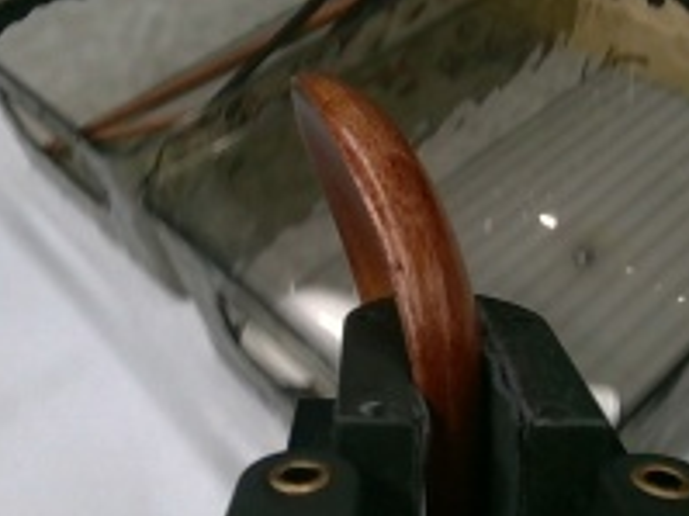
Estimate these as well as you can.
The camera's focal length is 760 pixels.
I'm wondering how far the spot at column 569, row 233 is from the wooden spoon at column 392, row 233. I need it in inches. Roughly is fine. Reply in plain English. Straight line: 9 in.
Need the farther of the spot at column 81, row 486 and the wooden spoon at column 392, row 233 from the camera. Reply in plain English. I'd go with the spot at column 81, row 486.
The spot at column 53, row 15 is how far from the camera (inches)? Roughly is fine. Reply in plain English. It's 15 in away.
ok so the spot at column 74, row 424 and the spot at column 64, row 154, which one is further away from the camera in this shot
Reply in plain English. The spot at column 64, row 154 is more distant.
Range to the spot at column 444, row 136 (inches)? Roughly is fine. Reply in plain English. Around 13 in.
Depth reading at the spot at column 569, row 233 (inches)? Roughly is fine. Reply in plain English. It's about 12 in away.
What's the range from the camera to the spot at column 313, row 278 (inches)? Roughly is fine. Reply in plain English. 12 in or so.
